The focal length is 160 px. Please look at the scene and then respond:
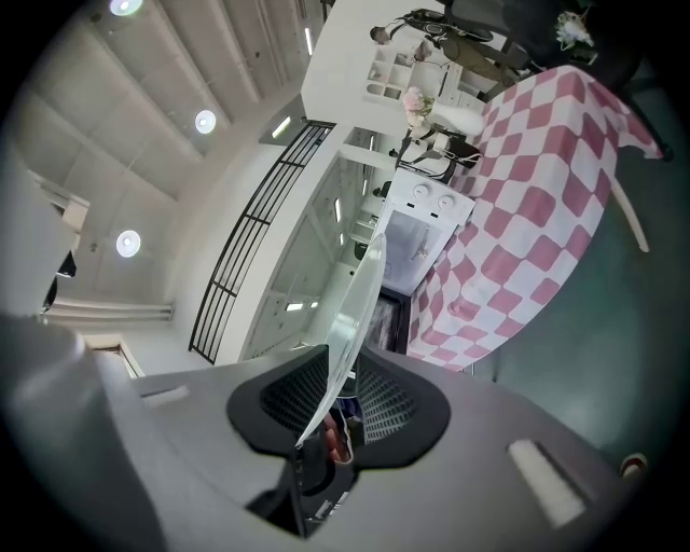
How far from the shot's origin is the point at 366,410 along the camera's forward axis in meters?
0.088

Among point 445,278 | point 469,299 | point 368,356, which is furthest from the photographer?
point 445,278

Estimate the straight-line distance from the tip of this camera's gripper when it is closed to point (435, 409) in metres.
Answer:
0.073

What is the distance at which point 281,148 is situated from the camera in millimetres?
2774

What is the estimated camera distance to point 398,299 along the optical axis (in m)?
0.640

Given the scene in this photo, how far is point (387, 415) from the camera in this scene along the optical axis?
0.069m

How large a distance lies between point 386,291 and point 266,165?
11.383 ft

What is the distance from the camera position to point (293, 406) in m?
0.070

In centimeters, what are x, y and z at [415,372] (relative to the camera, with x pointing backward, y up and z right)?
(-7.0, -4.9, 3.5)

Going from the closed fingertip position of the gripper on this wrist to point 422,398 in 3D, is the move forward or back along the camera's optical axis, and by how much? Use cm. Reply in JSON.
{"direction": "back", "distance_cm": 5.4}

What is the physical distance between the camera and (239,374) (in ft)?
0.199

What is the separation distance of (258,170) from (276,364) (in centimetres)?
370.3

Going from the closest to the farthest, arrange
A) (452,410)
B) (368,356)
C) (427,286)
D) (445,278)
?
(452,410) → (368,356) → (445,278) → (427,286)

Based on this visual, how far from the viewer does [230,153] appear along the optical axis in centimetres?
250.8

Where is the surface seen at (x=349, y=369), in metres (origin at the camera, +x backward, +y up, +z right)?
(-0.099, -0.064, 0.003)

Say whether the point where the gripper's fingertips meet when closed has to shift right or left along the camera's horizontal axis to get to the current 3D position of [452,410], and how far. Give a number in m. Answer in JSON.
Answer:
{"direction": "right", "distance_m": 0.048}

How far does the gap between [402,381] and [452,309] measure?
0.370 metres

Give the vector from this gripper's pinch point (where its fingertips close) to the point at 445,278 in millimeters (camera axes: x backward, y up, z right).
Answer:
(-316, 37, 293)

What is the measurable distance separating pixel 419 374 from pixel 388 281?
0.608 metres

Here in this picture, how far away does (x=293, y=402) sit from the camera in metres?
0.070

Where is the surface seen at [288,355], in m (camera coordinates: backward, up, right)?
(-0.087, -0.048, -0.034)

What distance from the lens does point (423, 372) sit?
70 millimetres

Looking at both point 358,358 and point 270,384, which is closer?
point 270,384

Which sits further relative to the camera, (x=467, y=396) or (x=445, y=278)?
(x=445, y=278)

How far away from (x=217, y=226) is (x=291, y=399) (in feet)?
11.321

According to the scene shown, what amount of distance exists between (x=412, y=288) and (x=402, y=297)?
5.4 cm

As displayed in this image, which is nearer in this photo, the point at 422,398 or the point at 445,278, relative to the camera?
the point at 422,398
